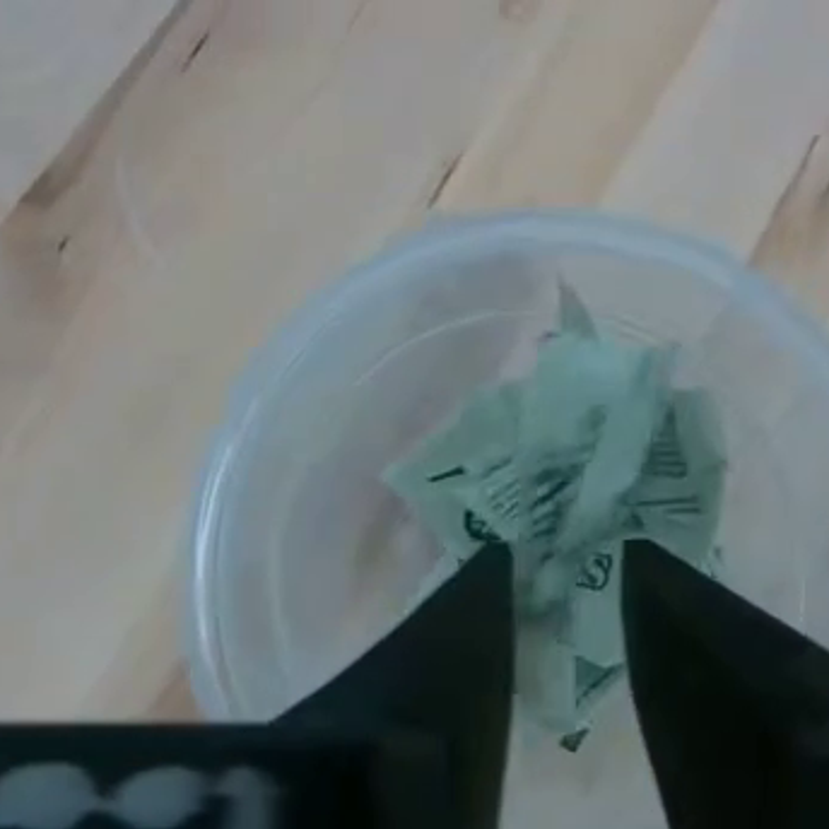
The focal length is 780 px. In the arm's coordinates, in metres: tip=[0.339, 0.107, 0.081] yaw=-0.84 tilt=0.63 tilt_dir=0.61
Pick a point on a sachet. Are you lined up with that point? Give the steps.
Sachet: pixel (569, 471)
Going straight down, the gripper lands at: (563, 587)
Offset right in the image ≈ 0.000 m
Offset up in the image ≈ 0.017 m
Image right, in the arm's axes = (cos(yaw), sin(yaw)) = (cos(-0.84), sin(-0.84)) = (0.667, -0.745)
Image up, in the arm's axes = (-sin(yaw), cos(yaw)) = (0.745, 0.667)
Move = offset right × image right + offset up × image up = 0.000 × (0.667, -0.745) + 0.017 × (0.745, 0.667) = (0.013, 0.011) m
Goal = tip + move = (0.339, 0.107) + (0.013, 0.011) = (0.352, 0.118) m
Length of the move = √(0.013² + 0.011²) = 0.017 m
Lined up (within 0.02 m)? 0.017 < 0.02, so yes
